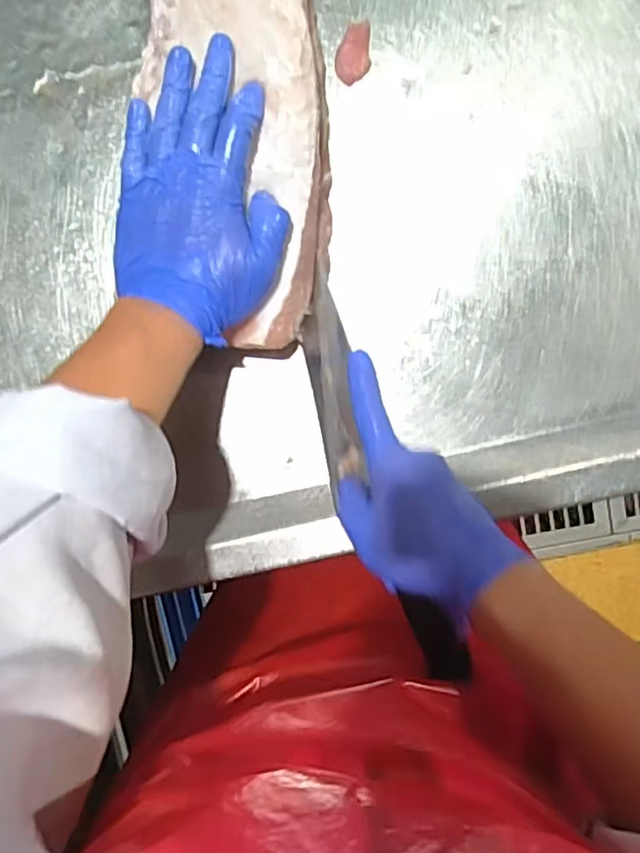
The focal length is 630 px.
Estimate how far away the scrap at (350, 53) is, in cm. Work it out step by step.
Opposite edges: (351, 23), (353, 85)
Physical span ≈ 4.3 cm
Apparent span = √((353 − 351)² + (85 − 23)²) = 62 px
Depth = focal length × physical span / apparent span = 630 × 4.3 / 62 = 43.7 cm
